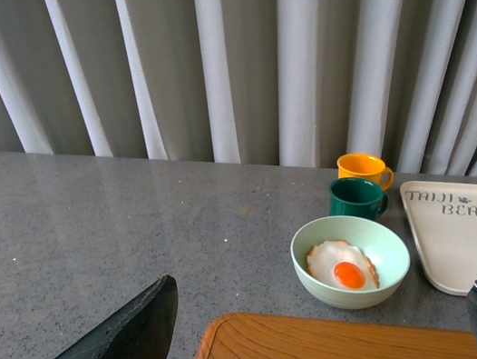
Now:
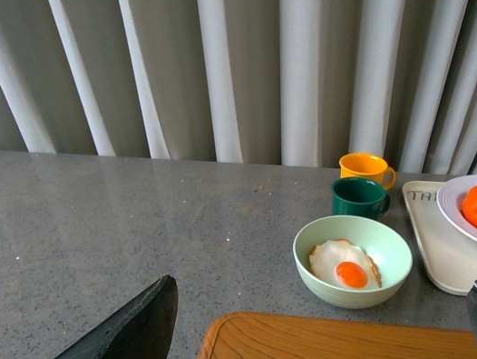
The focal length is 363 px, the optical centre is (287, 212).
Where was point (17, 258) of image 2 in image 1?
[14, 259]
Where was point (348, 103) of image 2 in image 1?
[346, 103]
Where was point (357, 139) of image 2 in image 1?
[355, 140]
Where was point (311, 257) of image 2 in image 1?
[309, 258]
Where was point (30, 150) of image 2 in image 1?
[27, 151]
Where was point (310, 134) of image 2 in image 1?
[308, 134]
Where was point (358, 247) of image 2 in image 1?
[356, 248]
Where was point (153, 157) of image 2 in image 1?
[151, 158]
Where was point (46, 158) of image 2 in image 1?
[43, 159]
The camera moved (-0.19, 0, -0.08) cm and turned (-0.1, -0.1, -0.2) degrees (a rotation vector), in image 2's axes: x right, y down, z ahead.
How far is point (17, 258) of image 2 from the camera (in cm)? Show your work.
Same point in image 1: (14, 259)
Lens distortion: small
Without the rotation = (14, 259) rotated by (0.1, 0.1, 0.2) degrees = (15, 257)
Parallax in x = 15 - 17 = -2 px, too small to triangulate
Depth ≈ 47.0 cm
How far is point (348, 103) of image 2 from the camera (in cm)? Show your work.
Same point in image 1: (346, 103)
Lens distortion: small
Without the rotation = (346, 103) rotated by (0.1, 0.1, 0.2) degrees = (347, 102)
Parallax in x = 347 - 348 = -1 px, too small to triangulate
Depth ≈ 64.9 cm
